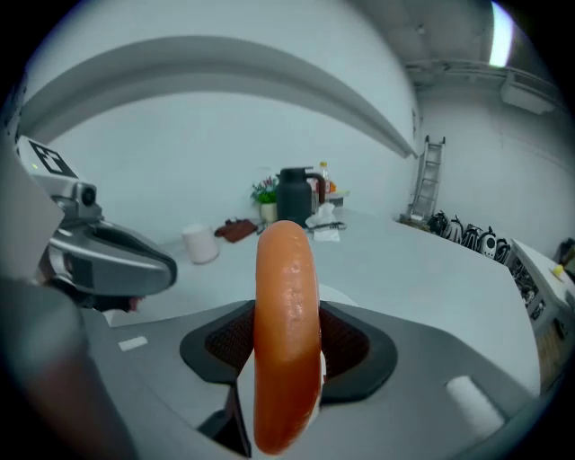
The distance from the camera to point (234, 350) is 65 millimeters.
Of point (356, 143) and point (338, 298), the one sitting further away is point (356, 143).
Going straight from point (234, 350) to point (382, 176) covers 1765 millimeters.
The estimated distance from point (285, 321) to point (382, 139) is 1782 millimeters.
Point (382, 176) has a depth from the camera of 1280 millimeters.
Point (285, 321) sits 81 millimeters from the camera.
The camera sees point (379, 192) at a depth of 1333 millimeters.
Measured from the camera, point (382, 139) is 1121 millimeters away.
